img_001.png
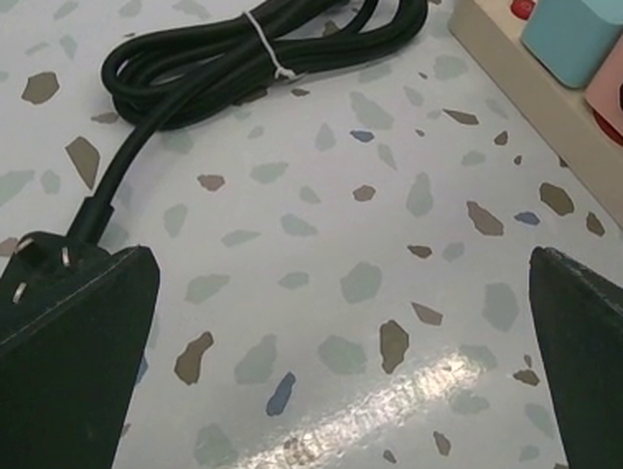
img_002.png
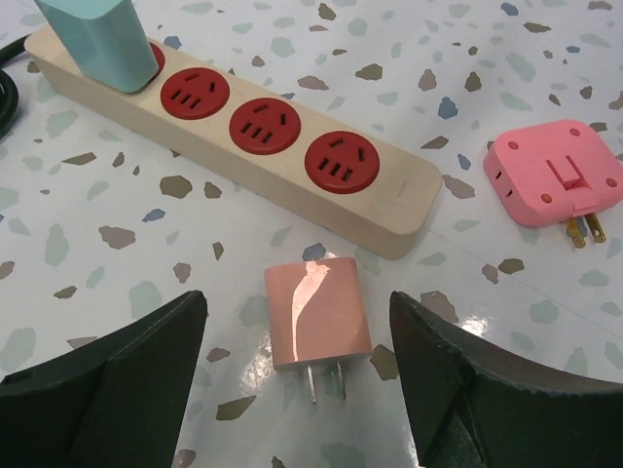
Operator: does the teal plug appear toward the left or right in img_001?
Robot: right
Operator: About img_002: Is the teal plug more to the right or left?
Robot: left
